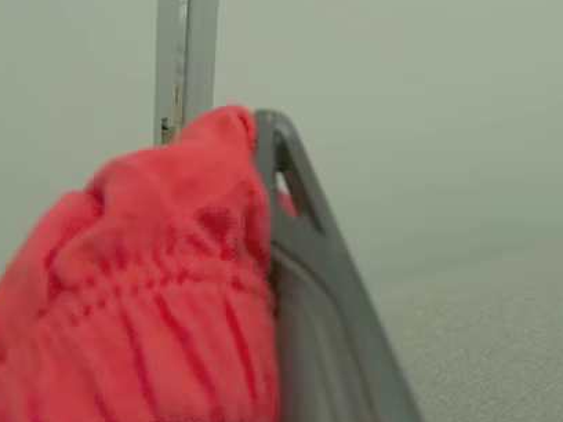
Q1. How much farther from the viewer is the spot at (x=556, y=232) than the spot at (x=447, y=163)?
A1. about 26.6 centimetres

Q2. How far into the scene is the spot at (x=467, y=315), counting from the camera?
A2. about 69.8 centimetres

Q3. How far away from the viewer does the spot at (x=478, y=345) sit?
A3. about 64.8 centimetres

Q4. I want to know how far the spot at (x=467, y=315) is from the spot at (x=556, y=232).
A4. about 84.9 centimetres

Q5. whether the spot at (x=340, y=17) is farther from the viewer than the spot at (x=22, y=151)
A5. yes

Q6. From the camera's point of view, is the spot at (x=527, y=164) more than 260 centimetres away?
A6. no

